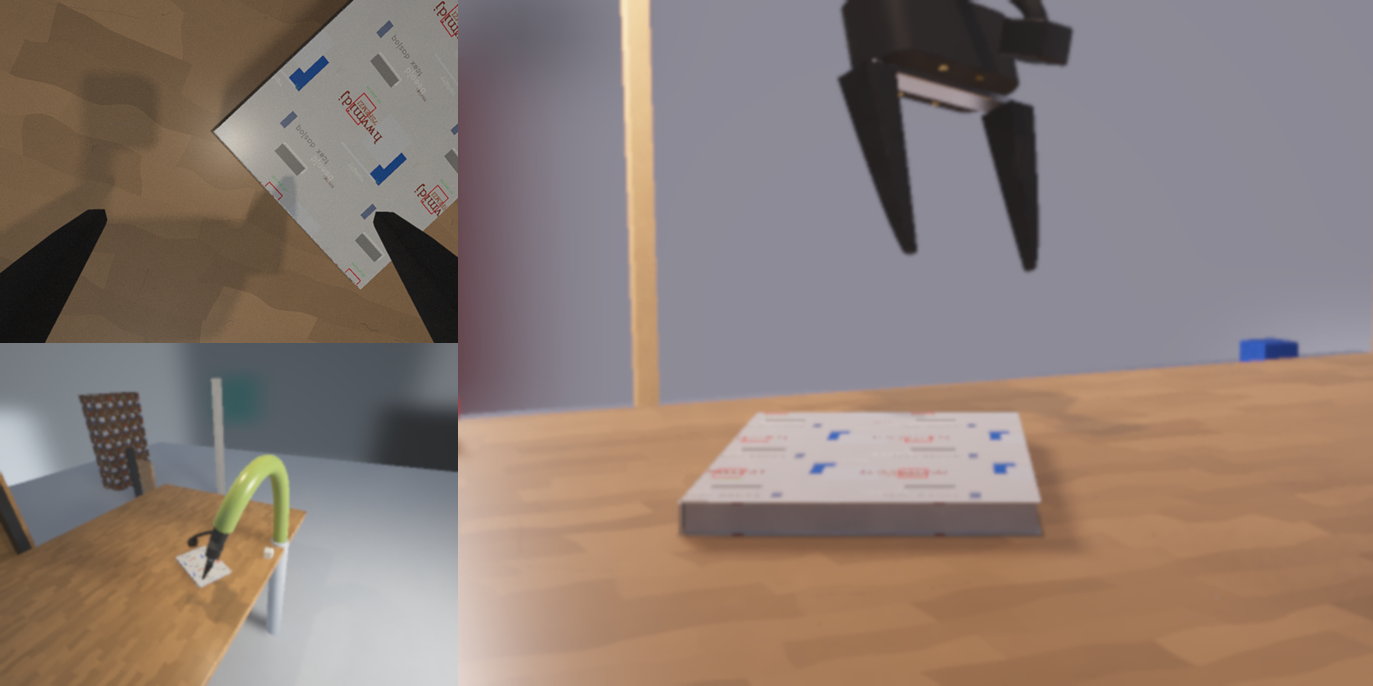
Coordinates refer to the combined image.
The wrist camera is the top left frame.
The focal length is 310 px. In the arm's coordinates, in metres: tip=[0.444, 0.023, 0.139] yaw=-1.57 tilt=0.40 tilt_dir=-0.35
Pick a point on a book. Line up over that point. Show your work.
Book: at (359, 127)
Where the gripper would land: (218, 178)
Error right in the picture ≈ 0.098 m
Error up in the picture ≈ 0.036 m
Picture right, in the arm's axes = (cos(yaw), sin(yaw)) = (cos(-1.57), sin(-1.57)) = (0.001, -1.000)
Picture up, in the arm's axes = (-sin(yaw), cos(yaw)) = (1.000, 0.001)
Move = error right · picture right + error up · picture up = 0.098 · (0.001, -1.000) + 0.036 · (1.000, 0.001) = (0.036, -0.098) m
Target = tip + move = (0.444, 0.023) + (0.036, -0.098) = (0.480, -0.075) m
Length of the move = √(0.036² + (-0.098)²) = 0.104 m
Lined up to begin with (within 0.02 m)? 0.104 ≥ 0.02, so no
